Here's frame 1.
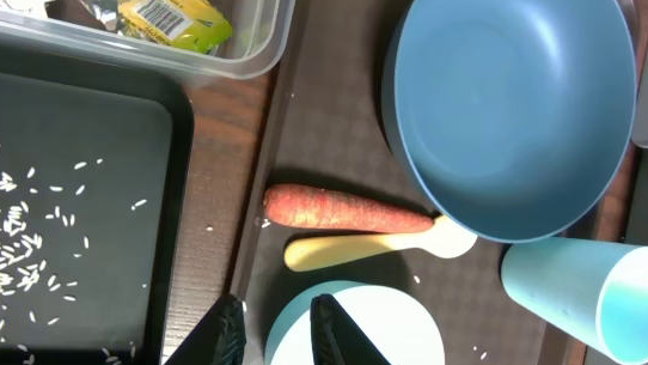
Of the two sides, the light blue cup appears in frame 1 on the right.
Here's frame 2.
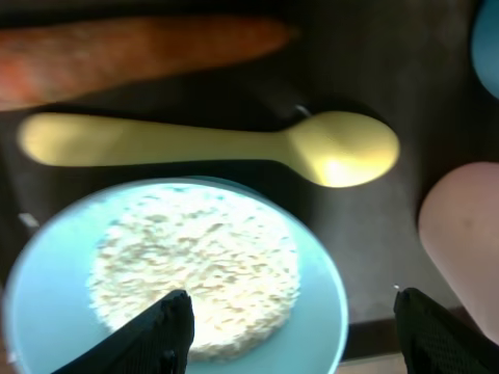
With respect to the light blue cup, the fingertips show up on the right side of the frame.
